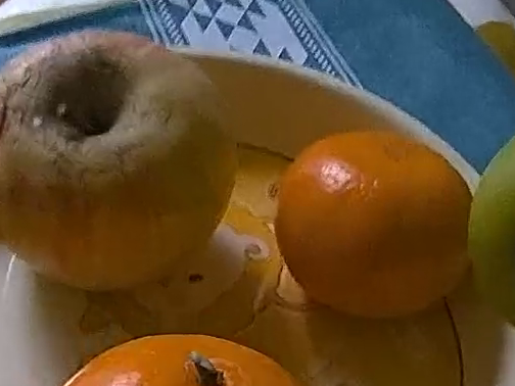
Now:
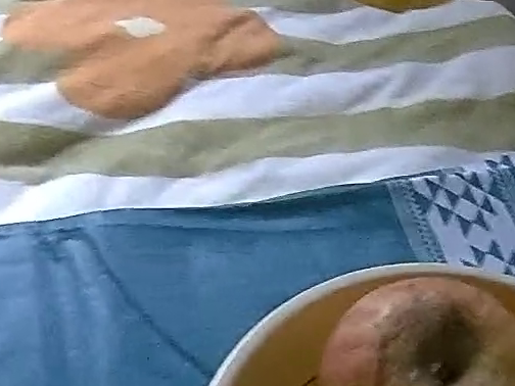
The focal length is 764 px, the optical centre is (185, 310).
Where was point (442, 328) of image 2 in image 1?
[83, 71]
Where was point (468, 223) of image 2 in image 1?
[230, 26]
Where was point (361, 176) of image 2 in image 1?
hidden
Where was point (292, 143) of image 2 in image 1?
hidden
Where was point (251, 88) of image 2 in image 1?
out of view
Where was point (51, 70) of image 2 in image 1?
out of view
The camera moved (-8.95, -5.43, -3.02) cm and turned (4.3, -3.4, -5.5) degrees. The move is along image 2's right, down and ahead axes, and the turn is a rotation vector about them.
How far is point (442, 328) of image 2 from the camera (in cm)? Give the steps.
Match in image 1: (83, 71)
Lens distortion: too large to triangulate
Depth by eye ~ 22.7 cm
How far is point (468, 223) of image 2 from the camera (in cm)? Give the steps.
Match in image 1: (230, 26)
Lens distortion: too large to triangulate
Depth by eye ~ 35.5 cm
